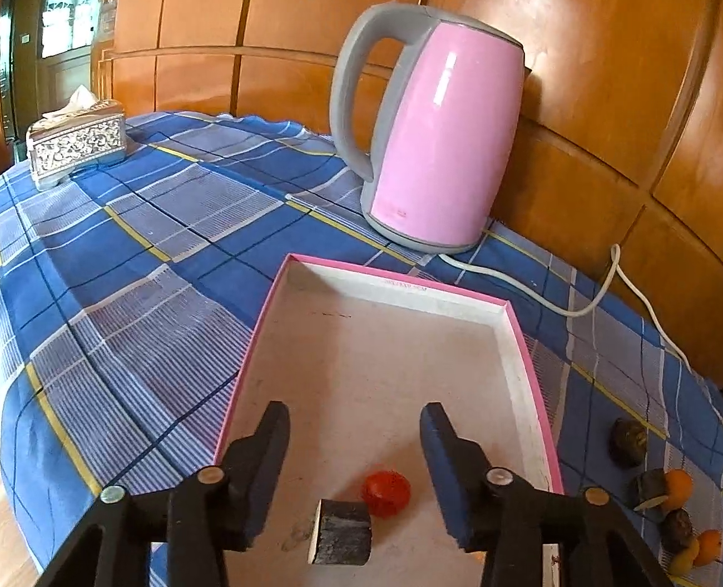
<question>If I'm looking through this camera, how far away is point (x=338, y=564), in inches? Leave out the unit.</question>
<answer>4.6</answer>
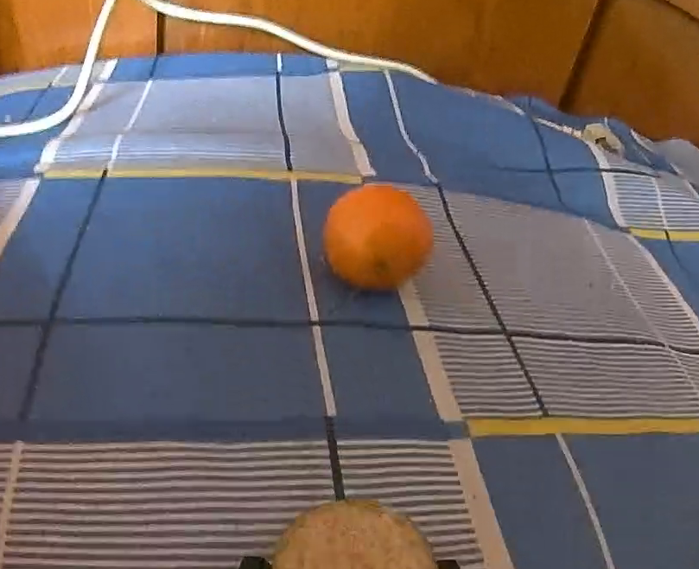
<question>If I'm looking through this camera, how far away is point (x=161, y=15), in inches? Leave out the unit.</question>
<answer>15.8</answer>
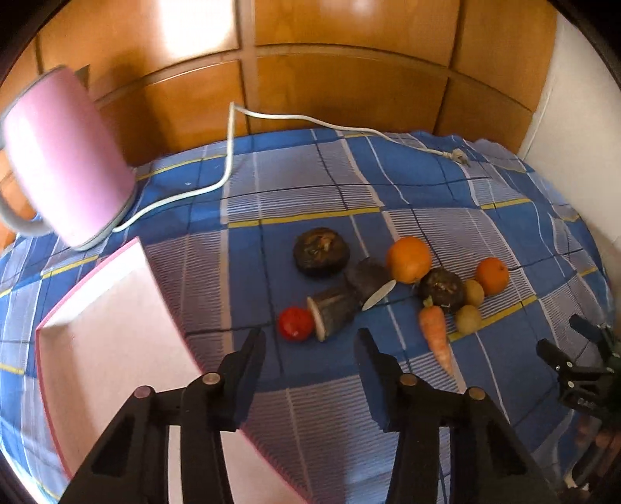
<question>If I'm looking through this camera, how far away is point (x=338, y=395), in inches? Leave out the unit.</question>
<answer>5.9</answer>
